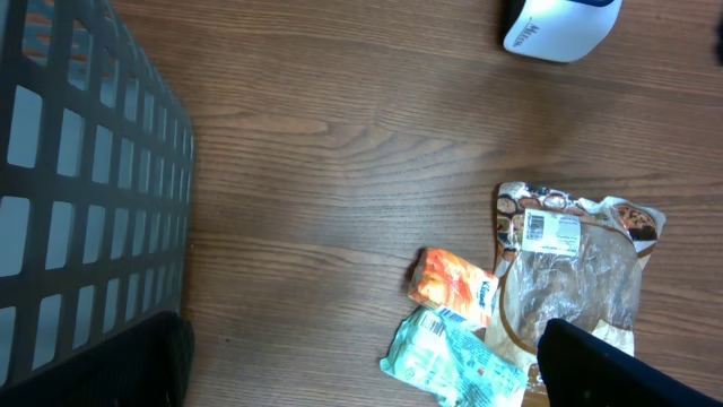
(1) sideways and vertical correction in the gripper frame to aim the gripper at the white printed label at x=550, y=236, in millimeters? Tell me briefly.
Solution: Move 175 millimeters to the right and 106 millimeters down.
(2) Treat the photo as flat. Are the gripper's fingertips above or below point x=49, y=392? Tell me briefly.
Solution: The gripper's fingertips appear above point x=49, y=392 in the photo.
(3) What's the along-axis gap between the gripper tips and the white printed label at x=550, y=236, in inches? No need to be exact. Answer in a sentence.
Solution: In the pointing direction, the distance still to close between the jaws and the white printed label at x=550, y=236 is 9 inches.
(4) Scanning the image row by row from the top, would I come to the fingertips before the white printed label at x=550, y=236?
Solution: No.
